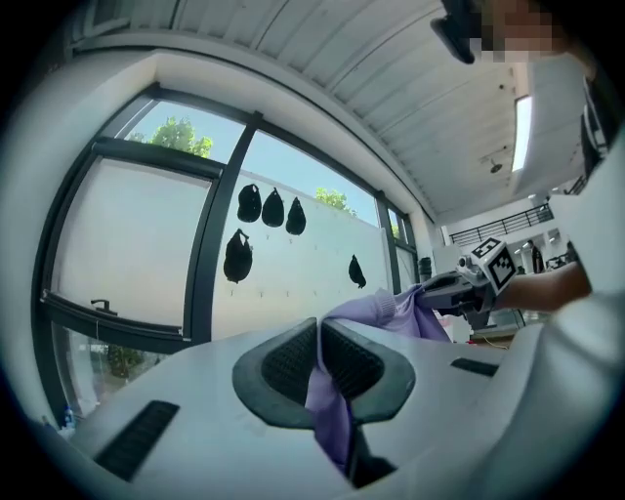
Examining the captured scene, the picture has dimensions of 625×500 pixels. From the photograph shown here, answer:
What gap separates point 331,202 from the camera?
4.069ft

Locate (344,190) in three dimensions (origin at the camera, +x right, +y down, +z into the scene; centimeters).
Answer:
(29.0, -57.3, 142.1)

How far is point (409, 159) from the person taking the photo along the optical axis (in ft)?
5.193

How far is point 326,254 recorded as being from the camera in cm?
105.0

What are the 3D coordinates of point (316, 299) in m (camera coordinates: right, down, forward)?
(0.008, 0.336, 0.911)

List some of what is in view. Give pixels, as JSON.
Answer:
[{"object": "white slatted ceiling", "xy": [323, 68]}]

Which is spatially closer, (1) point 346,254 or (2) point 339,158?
(1) point 346,254

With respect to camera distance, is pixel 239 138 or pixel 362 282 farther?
pixel 362 282

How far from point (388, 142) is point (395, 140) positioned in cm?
8.4

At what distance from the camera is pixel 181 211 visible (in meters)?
0.523

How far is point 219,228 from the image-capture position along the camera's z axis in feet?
1.878

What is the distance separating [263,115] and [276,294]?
4.350 feet

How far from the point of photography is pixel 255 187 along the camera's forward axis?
2.693 feet

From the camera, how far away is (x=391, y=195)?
6.244 ft

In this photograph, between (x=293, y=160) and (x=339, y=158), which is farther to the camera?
(x=339, y=158)

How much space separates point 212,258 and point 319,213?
0.799 metres

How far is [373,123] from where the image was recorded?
1.198 meters

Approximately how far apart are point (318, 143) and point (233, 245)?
1.166 meters
